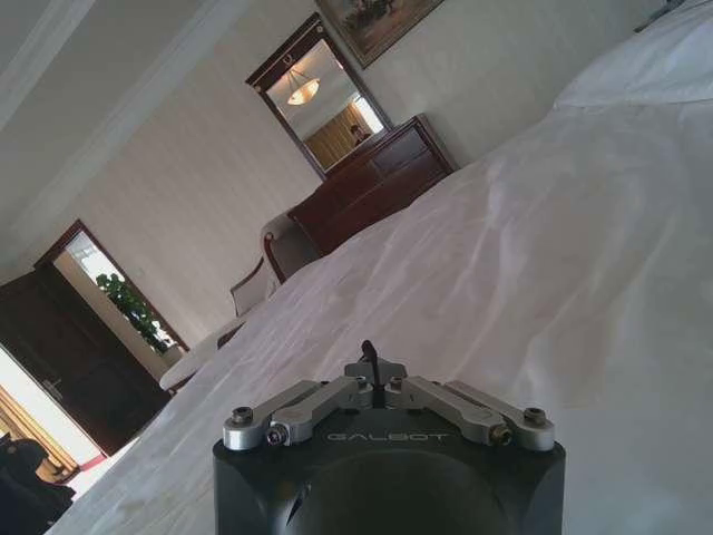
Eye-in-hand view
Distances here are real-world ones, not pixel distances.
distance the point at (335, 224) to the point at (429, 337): 2.76 meters
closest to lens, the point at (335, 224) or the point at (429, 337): the point at (429, 337)
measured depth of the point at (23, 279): 4.48 meters
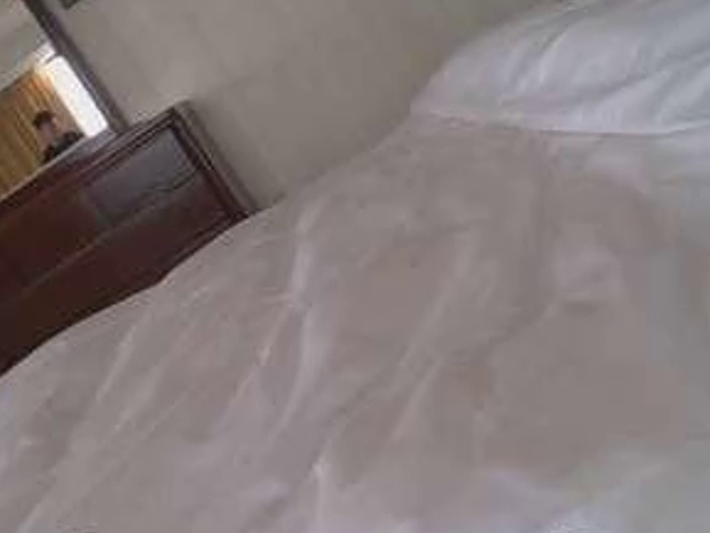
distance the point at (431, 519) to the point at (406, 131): 1.19 meters
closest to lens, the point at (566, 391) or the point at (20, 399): the point at (566, 391)
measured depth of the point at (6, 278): 3.19 meters
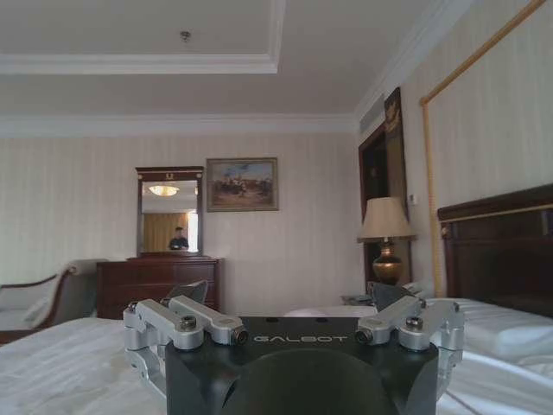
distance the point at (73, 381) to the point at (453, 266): 1.90 meters
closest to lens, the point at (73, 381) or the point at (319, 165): the point at (73, 381)
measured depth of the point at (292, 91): 3.32 meters
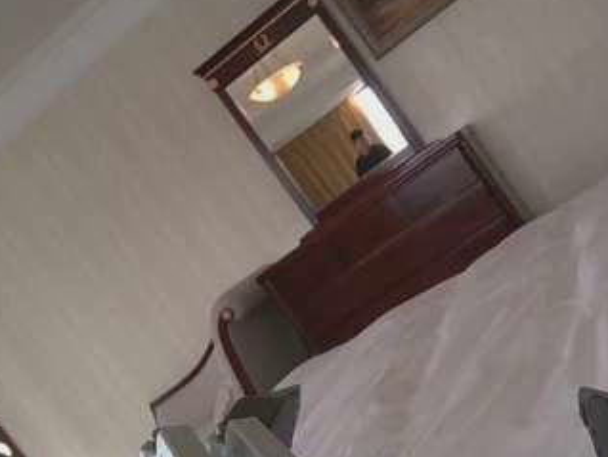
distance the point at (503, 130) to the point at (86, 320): 2.48 meters
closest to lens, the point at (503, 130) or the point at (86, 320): the point at (503, 130)
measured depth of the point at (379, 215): 3.31 meters
